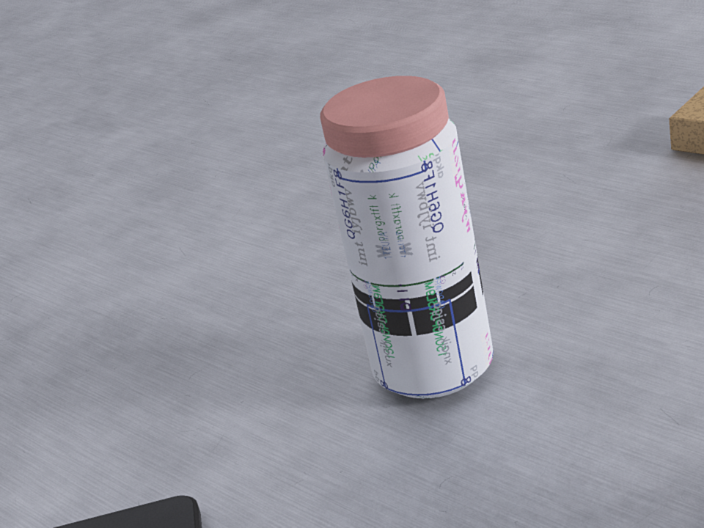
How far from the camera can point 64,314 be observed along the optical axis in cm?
76.6

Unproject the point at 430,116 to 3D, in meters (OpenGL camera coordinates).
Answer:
(0.034, 0.064, -0.555)

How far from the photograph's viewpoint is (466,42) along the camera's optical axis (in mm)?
1019

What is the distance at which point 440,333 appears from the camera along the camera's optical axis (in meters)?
0.599

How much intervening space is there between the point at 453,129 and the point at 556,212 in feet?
0.651

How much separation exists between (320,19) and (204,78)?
0.438 feet

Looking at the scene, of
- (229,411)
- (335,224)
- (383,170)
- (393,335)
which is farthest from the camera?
(335,224)

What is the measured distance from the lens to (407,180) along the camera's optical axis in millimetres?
558

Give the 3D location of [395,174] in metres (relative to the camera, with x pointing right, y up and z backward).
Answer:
(0.019, 0.039, -0.556)

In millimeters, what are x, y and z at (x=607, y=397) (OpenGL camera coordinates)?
(119, -62, -598)

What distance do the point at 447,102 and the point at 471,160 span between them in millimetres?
101

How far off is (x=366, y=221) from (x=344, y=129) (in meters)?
0.044

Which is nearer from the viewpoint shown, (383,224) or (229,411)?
(383,224)

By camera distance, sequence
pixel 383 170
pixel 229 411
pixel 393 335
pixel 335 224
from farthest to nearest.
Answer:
pixel 335 224, pixel 229 411, pixel 393 335, pixel 383 170

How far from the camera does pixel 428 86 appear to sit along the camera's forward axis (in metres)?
0.575

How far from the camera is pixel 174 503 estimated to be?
579 mm

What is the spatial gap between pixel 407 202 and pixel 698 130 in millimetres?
287

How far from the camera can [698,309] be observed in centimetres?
64.5

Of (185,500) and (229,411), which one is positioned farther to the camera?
(229,411)

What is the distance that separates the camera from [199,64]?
1.094 m

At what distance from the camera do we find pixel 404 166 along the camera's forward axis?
555 mm
